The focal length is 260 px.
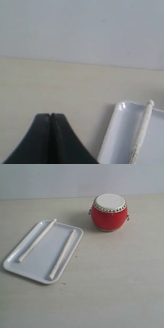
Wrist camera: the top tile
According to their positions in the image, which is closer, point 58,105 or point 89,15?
point 58,105

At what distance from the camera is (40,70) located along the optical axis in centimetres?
64.7

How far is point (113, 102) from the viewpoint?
566 millimetres

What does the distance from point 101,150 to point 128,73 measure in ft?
1.06

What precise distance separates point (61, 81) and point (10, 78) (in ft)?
0.40

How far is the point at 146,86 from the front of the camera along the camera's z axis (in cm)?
66.0

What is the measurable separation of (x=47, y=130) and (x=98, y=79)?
55.5 cm

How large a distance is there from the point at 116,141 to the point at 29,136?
0.38m

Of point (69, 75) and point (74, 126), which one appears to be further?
point (69, 75)

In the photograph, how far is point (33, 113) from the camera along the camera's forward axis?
0.49 metres

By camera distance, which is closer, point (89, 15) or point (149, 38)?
point (89, 15)

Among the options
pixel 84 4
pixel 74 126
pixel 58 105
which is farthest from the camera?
pixel 84 4

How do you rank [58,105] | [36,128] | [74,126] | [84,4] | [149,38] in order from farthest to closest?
[149,38], [84,4], [58,105], [74,126], [36,128]

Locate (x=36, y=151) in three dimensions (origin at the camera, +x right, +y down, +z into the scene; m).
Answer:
(-0.015, 0.022, 0.084)

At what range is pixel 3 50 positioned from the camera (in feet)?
2.19

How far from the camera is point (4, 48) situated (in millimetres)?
664

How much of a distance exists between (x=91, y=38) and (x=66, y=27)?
74mm

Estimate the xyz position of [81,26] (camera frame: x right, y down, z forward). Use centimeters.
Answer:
(-0.1, -14.2, 65.6)

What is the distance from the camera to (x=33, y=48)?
67.4cm

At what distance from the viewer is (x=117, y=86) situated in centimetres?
63.4

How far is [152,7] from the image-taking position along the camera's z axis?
64.9 centimetres

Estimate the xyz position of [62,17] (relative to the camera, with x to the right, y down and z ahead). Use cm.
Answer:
(-4.8, -16.4, 63.5)

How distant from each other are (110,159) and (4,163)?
361 mm
